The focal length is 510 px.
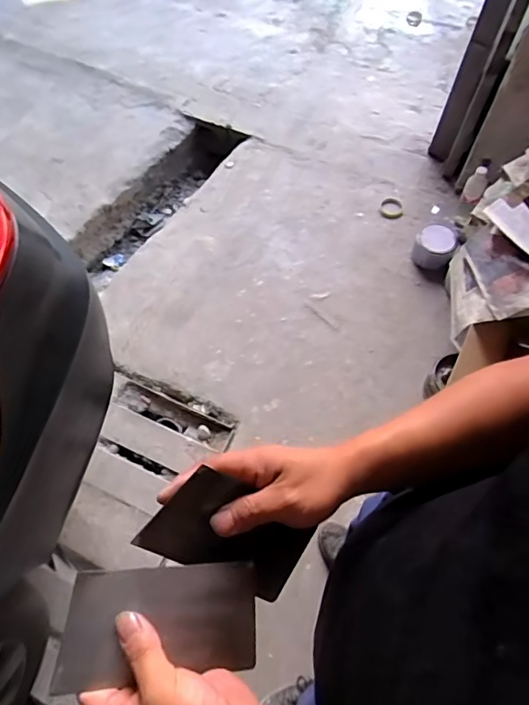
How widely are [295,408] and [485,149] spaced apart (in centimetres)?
109.5

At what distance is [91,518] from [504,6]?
1827mm

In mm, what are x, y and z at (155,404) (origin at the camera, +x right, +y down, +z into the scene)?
(-322, 152, 1502)

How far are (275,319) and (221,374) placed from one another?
0.825 feet

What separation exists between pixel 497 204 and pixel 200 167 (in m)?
1.25

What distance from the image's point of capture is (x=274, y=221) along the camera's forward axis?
1.82m

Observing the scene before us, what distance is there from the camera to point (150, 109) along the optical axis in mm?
2089

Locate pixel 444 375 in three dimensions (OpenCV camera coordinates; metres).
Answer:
(0.503, 0.065, 1.421)

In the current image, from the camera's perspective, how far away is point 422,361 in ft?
5.14

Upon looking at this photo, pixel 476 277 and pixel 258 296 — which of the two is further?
pixel 258 296

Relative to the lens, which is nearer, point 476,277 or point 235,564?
point 235,564

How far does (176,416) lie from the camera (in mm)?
1495

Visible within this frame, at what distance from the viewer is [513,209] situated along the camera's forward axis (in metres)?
1.32

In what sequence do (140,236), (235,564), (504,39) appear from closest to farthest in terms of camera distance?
(235,564)
(504,39)
(140,236)

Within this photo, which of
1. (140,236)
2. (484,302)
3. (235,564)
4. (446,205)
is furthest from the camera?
(140,236)

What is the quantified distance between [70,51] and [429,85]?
5.365ft

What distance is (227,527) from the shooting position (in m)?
0.37

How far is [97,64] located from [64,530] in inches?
77.12

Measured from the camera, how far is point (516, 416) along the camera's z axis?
40.3cm

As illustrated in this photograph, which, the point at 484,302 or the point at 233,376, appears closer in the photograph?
the point at 484,302

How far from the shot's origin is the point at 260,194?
6.236ft

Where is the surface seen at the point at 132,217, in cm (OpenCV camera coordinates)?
(-52.2, -53.5, 201.4)

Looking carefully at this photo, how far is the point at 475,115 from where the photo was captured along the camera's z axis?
5.531 ft
